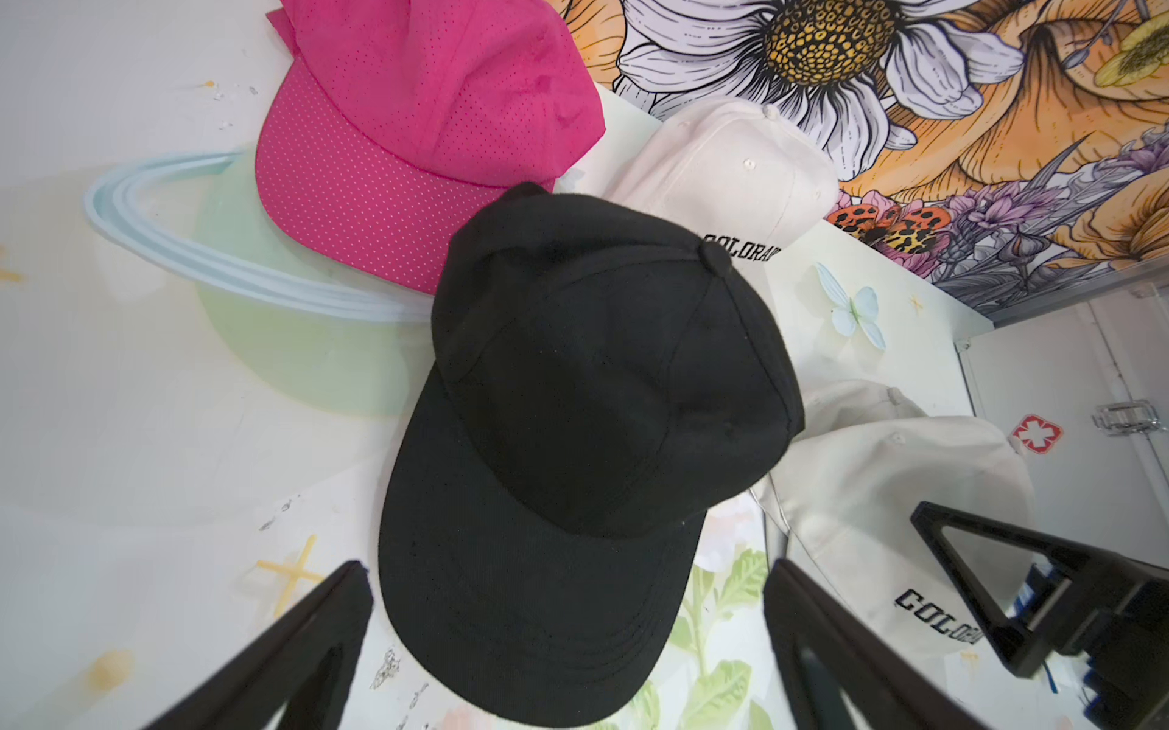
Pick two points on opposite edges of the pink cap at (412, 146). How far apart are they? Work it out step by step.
Real size ≈ 21.1 cm
Opposite edges: (257, 146), (590, 146)
Size in the image = 590 - 257 = 333 px
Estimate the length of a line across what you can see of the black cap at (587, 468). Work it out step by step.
Real size ≈ 14.9 cm
Opposite edges: (412, 418), (713, 504)
Size in the image = sqrt((713 - 412)^2 + (504 - 418)^2) = 313 px
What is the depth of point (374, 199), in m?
0.236
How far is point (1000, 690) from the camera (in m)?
0.362
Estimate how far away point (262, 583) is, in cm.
18.3
